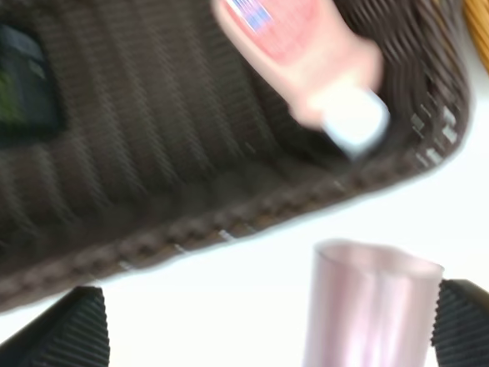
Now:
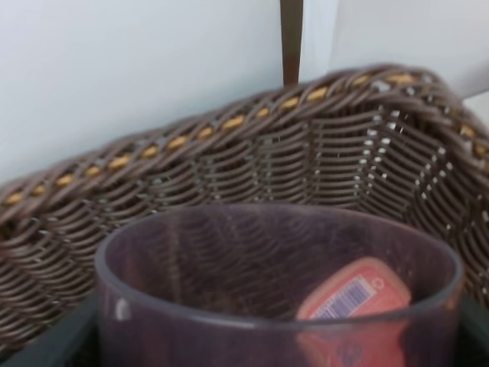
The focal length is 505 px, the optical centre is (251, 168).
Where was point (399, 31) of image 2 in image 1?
out of view
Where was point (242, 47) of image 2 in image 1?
out of view
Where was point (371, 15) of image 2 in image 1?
out of view
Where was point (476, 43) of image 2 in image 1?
out of view
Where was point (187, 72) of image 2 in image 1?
out of view
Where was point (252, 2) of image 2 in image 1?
out of view
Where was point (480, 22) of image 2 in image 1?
out of view
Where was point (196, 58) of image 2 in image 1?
out of view
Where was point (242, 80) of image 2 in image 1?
out of view
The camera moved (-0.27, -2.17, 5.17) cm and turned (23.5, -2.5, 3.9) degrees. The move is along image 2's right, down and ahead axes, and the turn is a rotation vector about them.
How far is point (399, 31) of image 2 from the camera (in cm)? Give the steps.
Same point in image 1: out of view, so can't triangulate
Estimated depth ≈ 27.2 cm
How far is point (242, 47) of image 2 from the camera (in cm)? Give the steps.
Same point in image 1: out of view, so can't triangulate
Estimated depth ≈ 28.2 cm
